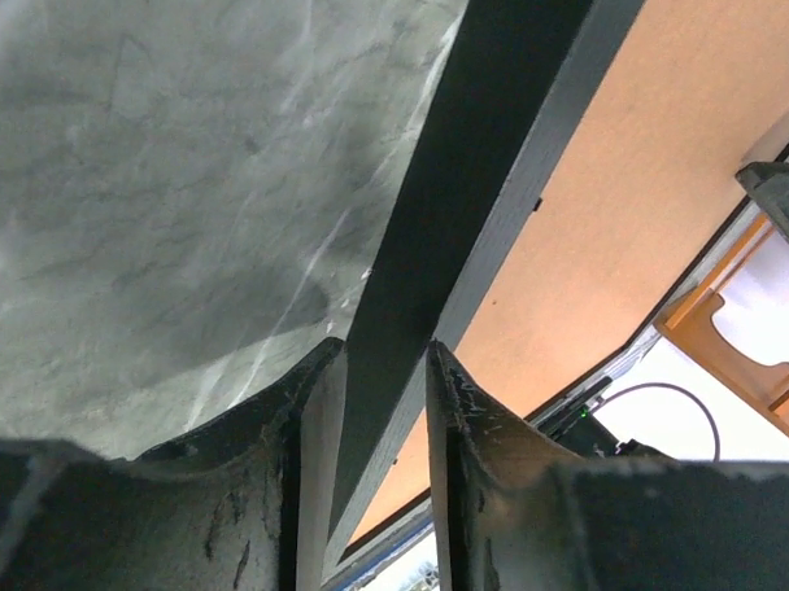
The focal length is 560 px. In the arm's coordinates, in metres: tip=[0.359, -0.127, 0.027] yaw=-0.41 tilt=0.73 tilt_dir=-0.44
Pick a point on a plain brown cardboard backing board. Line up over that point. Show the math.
Plain brown cardboard backing board: at (746, 40)
Where the gripper would land: (339, 303)
Offset right in the image ≈ 0.210 m
Offset up in the image ≈ 0.007 m
Image right, in the arm's axes = (cos(yaw), sin(yaw)) = (cos(-0.41), sin(-0.41)) = (0.917, -0.399)
Image up, in the arm's axes = (-sin(yaw), cos(yaw)) = (0.399, 0.917)
Move = offset right * image right + offset up * image up = 0.210 * (0.917, -0.399) + 0.007 * (0.399, 0.917) = (0.195, -0.077) m
Target = tip + move = (0.359, -0.127) + (0.195, -0.077) = (0.554, -0.204) m
Distance to move = sqrt(0.195^2 + (-0.077)^2) = 0.210 m
Lined up before moving (within 0.02 m)? 0.210 >= 0.02, so no
